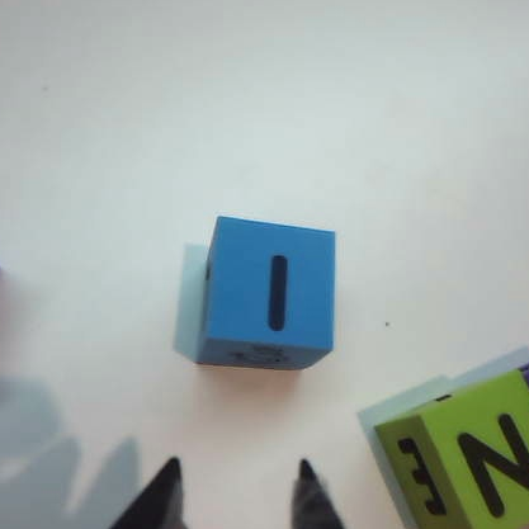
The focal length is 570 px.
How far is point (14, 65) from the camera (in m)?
0.292
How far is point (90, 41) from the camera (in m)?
0.308
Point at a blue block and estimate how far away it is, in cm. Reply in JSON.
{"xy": [268, 316], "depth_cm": 22.0}
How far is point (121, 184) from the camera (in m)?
0.281
